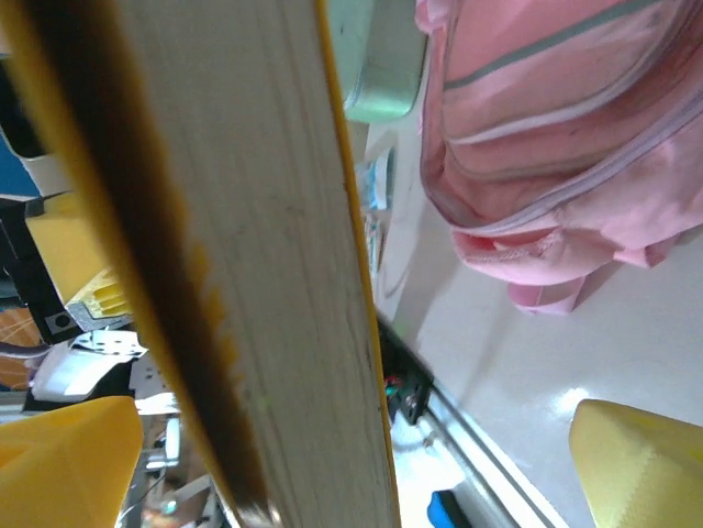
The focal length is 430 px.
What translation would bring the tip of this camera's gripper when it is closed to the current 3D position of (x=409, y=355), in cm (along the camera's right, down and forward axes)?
(7.6, 8.5, 45.4)

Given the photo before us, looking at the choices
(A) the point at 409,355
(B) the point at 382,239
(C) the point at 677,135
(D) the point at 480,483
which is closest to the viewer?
(C) the point at 677,135

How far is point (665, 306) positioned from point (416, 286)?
31.3 centimetres

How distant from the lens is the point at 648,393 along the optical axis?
261mm

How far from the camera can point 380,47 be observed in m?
0.545

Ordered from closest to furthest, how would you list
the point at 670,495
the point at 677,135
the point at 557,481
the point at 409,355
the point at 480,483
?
the point at 670,495 < the point at 677,135 < the point at 557,481 < the point at 480,483 < the point at 409,355

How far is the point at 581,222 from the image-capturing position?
0.241 metres

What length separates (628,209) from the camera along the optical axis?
220 mm

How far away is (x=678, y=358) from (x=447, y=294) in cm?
24.9

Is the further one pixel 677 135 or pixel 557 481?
pixel 557 481

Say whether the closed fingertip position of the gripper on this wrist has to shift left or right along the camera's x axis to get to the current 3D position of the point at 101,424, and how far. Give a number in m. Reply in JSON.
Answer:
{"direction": "left", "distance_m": 0.049}

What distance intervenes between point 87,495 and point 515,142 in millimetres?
309

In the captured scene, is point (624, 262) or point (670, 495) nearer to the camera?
point (670, 495)

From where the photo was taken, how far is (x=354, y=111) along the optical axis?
616 millimetres

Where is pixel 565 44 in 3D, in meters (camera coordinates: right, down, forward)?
(0.133, -0.133, 0.261)

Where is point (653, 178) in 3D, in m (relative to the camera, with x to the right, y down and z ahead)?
(0.147, -0.040, 0.205)

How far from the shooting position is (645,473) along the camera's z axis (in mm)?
72

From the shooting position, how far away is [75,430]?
75 mm

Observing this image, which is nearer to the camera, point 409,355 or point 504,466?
point 504,466

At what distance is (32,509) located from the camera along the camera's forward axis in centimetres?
6.5

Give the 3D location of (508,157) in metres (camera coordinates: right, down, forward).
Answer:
(0.115, -0.075, 0.309)

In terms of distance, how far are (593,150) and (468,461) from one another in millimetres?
319

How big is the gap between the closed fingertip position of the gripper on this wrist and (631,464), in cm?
5.2

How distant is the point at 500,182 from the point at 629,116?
0.097 meters

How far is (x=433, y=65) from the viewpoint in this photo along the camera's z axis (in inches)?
17.27

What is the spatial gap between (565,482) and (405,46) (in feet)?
1.662

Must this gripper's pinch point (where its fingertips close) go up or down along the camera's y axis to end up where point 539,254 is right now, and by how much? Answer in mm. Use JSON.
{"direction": "up", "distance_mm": 39}
